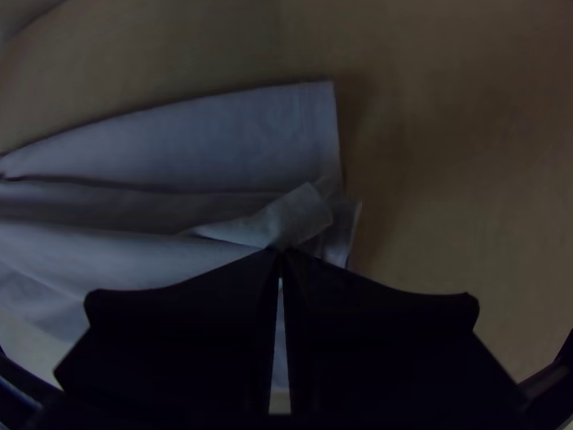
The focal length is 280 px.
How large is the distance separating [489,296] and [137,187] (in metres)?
0.230

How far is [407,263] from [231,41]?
16.5 centimetres

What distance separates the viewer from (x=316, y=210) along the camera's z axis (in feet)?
0.383

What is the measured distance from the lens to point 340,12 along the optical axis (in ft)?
0.440

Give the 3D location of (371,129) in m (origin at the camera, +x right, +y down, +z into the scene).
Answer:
(0.045, -0.045, 0.140)

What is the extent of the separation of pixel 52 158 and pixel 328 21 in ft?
0.733

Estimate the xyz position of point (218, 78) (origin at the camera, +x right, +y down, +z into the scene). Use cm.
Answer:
(-4.0, -7.8, 14.5)

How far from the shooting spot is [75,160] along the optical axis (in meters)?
0.157

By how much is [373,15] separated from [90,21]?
23.0 cm

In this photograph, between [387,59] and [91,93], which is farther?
[91,93]

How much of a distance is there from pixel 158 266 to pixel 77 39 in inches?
8.17

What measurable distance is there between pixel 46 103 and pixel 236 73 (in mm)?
182

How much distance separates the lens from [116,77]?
15.2 centimetres

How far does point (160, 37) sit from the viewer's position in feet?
0.481

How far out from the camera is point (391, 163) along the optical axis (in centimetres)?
14.0

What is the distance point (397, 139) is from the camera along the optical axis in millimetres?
139

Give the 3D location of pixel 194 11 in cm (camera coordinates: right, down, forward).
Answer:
(-6.2, -13.4, 14.3)

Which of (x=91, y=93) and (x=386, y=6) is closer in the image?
(x=386, y=6)

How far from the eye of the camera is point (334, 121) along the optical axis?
0.129m

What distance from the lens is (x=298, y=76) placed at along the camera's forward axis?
0.462 ft

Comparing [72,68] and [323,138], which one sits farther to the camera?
[72,68]
